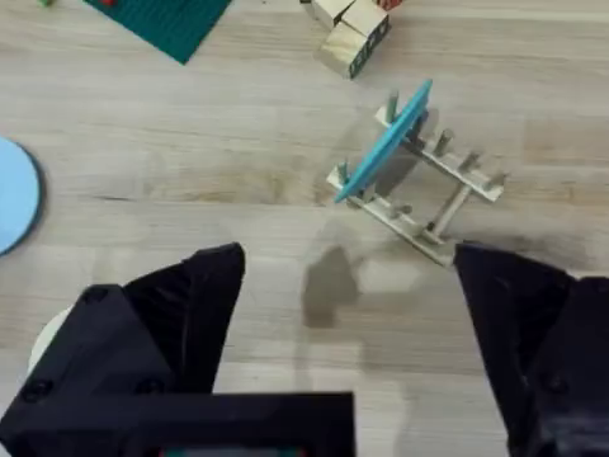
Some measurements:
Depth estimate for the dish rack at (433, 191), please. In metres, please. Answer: 0.399
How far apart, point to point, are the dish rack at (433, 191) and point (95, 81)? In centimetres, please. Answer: 32.7
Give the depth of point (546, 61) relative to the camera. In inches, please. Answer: 15.7
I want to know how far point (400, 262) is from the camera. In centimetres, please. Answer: 39.5
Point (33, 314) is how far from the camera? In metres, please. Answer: 0.430
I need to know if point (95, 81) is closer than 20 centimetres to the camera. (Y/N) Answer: N
